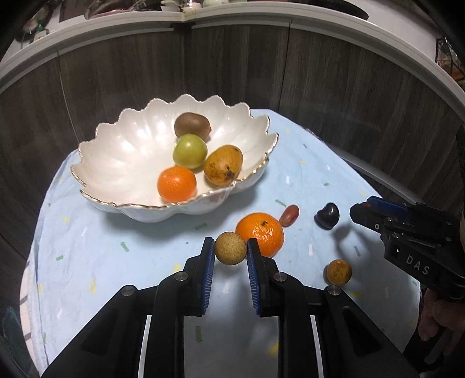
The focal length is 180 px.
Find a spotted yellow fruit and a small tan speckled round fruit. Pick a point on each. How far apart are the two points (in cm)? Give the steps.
Spotted yellow fruit: pixel (223, 165), depth: about 20.0 cm
Small tan speckled round fruit: pixel (230, 248), depth: about 10.7 cm
Gap across the image: about 6.8 cm
Depth gap = 20.0 - 10.7 = 9.3 cm
Straight-line distance = sqrt(gap across the image^2 + depth gap^2) = sqrt(6.8^2 + 9.3^2) = 11.5 cm
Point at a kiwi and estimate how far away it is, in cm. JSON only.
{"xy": [192, 124], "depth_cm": 26.3}
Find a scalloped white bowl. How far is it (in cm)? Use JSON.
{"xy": [121, 150], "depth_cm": 25.4}
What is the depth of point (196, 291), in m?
0.07
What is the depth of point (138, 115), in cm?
27.9
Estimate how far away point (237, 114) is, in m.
0.29
